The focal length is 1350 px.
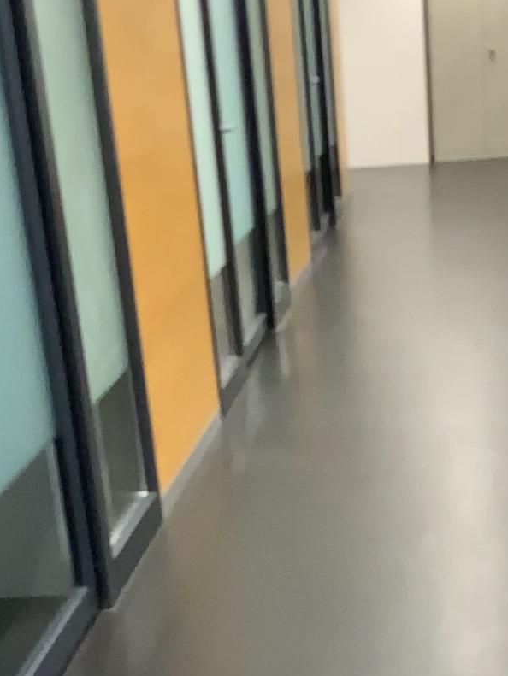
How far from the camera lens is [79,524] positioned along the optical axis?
3429 mm

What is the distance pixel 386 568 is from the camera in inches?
141

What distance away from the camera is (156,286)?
4.19m

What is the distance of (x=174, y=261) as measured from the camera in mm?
4426

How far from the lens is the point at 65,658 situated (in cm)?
320

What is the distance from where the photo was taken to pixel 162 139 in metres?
4.24

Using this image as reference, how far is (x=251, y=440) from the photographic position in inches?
189

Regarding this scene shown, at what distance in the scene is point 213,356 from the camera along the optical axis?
5.03 meters
